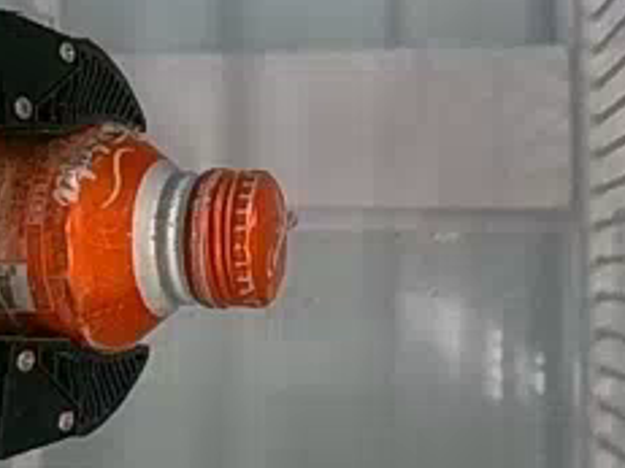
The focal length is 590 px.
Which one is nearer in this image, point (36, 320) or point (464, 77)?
point (36, 320)

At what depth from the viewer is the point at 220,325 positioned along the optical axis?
1.043ft

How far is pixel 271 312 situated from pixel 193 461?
9.0 centimetres

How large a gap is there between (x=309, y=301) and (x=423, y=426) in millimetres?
87

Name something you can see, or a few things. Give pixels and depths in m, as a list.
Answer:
- orange cap (239, 239): 0.141 m

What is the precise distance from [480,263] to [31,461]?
24.8 cm

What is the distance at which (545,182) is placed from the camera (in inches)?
11.58

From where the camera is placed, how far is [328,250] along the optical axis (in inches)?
12.28

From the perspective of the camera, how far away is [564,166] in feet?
0.96

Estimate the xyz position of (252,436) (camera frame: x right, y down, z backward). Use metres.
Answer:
(-0.031, 0.108, -0.314)

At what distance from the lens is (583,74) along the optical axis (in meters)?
0.29

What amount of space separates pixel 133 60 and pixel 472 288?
0.717 feet

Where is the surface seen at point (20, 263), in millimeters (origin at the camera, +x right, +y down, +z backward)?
(-68, 7, -138)

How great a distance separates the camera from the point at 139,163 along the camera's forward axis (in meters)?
0.15

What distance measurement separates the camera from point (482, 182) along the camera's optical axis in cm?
29.8

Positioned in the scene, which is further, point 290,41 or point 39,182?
point 290,41

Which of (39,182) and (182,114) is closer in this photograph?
(39,182)

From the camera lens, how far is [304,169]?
308 mm
